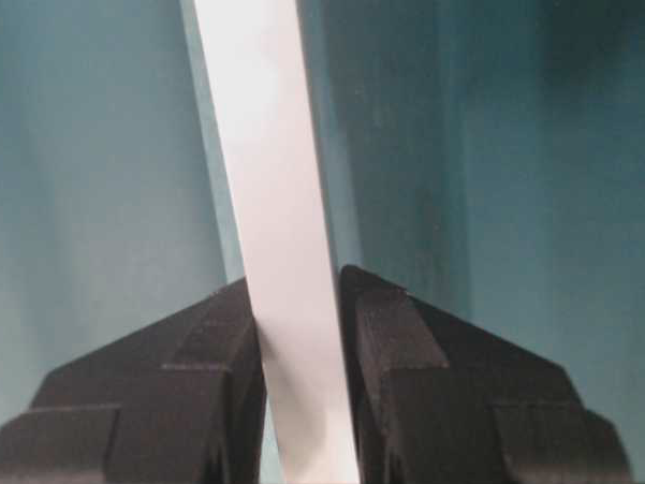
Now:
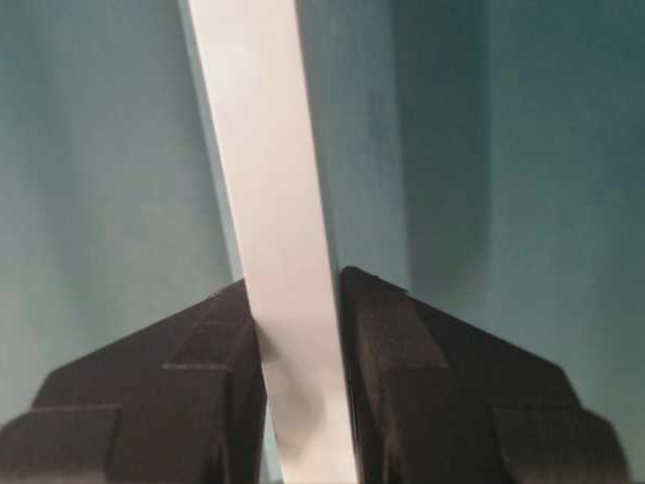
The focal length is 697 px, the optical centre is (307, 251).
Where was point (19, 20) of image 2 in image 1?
[20, 126]
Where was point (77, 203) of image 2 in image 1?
[76, 327]
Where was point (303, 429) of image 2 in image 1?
moved
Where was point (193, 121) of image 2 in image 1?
[212, 240]
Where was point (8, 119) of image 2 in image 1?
[1, 233]
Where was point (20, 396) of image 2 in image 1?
out of view
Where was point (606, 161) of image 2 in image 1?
out of view
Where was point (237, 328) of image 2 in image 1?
on the gripper
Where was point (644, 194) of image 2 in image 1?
out of view
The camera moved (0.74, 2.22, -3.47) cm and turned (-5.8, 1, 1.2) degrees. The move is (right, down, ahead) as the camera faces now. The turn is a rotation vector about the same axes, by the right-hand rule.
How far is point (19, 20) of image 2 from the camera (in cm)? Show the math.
Same point in image 1: (20, 126)
Lens distortion: small
Without the rotation = (20, 126) rotated by (5.8, -1, -1.2) degrees = (-5, 57)
Parallax in y = 57 - 20 = 37 px
Pixels from centre = 57 - 251 = -194 px
Depth = (focal length · move down - pixels from centre · move ahead) / parallax = (697 · 2.22 - (-194) · (-3.47)) / 37 = (1547.34 - 673.18) / 37 = 874.16 / 37 = 23.6 cm
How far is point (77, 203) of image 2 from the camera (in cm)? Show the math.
Same point in image 1: (76, 327)
Lens distortion: small
Without the rotation = (76, 327) rotated by (5.8, -1, -1.2) degrees = (65, 261)
Parallax in y = 261 - 203 = 58 px
Pixels from centre = 261 - 251 = 10 px
Depth = (focal length · move down - pixels from centre · move ahead) / parallax = (697 · 2.22 - 10 · (-3.47)) / 58 = (1547.34 - (-34.7)) / 58 = 1582.04 / 58 = 27.3 cm
